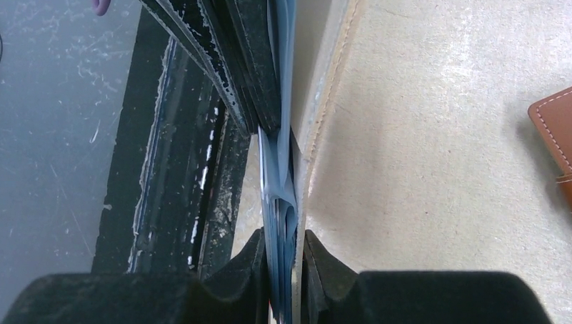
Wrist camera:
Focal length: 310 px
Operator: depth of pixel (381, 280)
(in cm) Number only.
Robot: 3.3
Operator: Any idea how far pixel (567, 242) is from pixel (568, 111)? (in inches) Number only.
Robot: 2.7
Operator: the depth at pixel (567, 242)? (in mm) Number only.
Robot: 160
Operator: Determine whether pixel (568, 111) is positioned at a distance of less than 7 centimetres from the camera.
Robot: No.
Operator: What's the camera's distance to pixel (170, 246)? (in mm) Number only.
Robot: 266
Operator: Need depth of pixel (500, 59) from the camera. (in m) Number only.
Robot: 0.181
